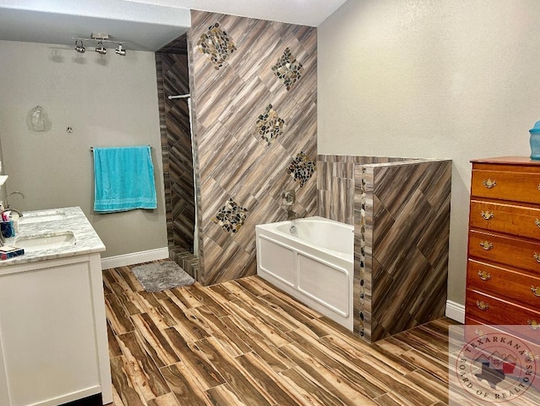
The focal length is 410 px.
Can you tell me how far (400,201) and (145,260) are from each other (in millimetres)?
3153

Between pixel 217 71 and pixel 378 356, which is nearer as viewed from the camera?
pixel 378 356

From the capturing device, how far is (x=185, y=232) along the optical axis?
201 inches

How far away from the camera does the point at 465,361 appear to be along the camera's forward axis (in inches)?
105

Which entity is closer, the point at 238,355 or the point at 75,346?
the point at 75,346

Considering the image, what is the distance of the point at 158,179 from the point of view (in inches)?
191

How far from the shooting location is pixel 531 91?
2.62m

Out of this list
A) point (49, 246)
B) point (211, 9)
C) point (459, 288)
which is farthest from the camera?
point (211, 9)

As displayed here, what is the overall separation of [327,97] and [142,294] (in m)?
2.71

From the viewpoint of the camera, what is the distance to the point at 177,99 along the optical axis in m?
4.83

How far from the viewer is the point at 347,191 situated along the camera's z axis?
13.6ft

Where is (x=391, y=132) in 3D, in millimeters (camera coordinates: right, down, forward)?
(1057, -610, 3617)

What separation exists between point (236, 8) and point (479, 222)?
280 centimetres

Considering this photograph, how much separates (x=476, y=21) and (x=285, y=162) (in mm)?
2157

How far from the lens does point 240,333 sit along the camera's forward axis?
312 centimetres

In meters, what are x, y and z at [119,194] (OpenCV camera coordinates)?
(-1.66, -0.09, 4.55)

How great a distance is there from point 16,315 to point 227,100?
8.65 ft

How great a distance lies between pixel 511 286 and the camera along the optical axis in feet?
7.68

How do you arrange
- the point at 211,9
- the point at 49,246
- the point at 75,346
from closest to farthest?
the point at 75,346 → the point at 49,246 → the point at 211,9

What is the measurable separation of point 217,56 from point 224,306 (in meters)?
2.31

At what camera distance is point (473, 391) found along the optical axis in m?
2.36

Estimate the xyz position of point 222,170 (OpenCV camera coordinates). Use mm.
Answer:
(-472, -320, 4089)

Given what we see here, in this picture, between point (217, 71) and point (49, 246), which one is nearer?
point (49, 246)
